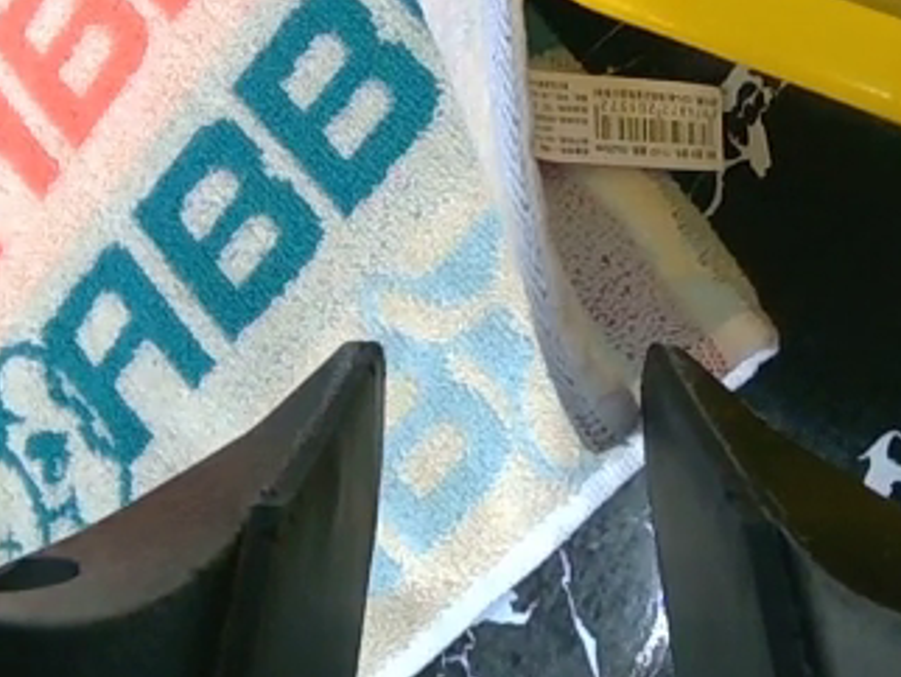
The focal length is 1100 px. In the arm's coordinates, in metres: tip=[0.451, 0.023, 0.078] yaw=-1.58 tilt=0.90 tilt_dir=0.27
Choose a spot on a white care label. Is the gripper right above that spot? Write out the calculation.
White care label: pixel (589, 118)
Spot straight below the gripper: (592, 337)
Gap right in the image ≈ 0.000 m
Gap up in the image ≈ 0.037 m
Image right, in the arm's axes = (cos(yaw), sin(yaw)) = (cos(-1.58), sin(-1.58)) = (-0.009, -1.000)
Image up, in the arm's axes = (-sin(yaw), cos(yaw)) = (1.000, -0.009)
Move = gap right · image right + gap up · image up = 0.000 · (-0.009, -1.000) + 0.037 · (1.000, -0.009) = (0.037, 0.000) m
Target = tip + move = (0.451, 0.023) + (0.037, 0.000) = (0.488, 0.023) m
Distance to move = √(0.037² + 0.000²) = 0.037 m
Lined up (within 0.02 m)? 0.037 ≥ 0.02, so no
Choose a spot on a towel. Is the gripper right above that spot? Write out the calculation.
Towel: pixel (116, 110)
Spot straight below the gripper: (592, 337)
Gap right in the image ≈ -0.121 m
Gap up in the image ≈ 0.046 m
Image right, in the arm's axes = (cos(yaw), sin(yaw)) = (cos(-1.58), sin(-1.58)) = (-0.009, -1.000)
Image up, in the arm's axes = (-sin(yaw), cos(yaw)) = (1.000, -0.009)
Move = gap right · image right + gap up · image up = -0.121 · (-0.009, -1.000) + 0.046 · (1.000, -0.009) = (0.047, 0.121) m
Target = tip + move = (0.451, 0.023) + (0.047, 0.121) = (0.498, 0.144) m
Distance to move = √(0.047² + 0.121²) = 0.130 m
Lined up (within 0.02 m)? 0.130 ≥ 0.02, so no
